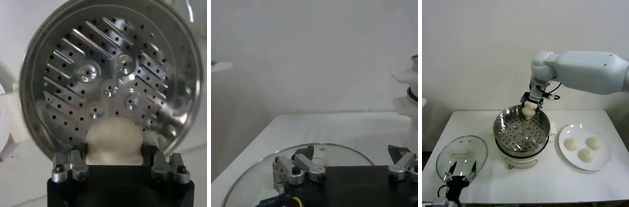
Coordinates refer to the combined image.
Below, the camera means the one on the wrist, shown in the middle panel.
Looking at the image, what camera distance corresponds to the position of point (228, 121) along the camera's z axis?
791mm

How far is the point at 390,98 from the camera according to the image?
2.105 feet

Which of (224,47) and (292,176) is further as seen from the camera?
(224,47)

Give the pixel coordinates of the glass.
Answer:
(335, 154)

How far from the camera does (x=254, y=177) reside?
39.3cm

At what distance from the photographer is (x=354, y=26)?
589 mm

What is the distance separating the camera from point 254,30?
65.3 centimetres

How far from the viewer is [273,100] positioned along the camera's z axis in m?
0.72

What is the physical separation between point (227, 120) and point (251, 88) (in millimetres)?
182

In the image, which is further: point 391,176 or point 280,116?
point 280,116

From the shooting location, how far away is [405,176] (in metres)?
0.15

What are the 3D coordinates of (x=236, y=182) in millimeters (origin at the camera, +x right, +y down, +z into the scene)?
(-150, 154, 384)

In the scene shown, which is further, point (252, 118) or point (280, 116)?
point (252, 118)

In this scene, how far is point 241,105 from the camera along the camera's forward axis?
0.76 metres

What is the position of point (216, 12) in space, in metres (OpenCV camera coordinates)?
(-0.315, -0.297, 0.657)

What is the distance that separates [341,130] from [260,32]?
421 millimetres

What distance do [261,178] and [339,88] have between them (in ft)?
1.30

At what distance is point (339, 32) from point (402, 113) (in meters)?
0.39
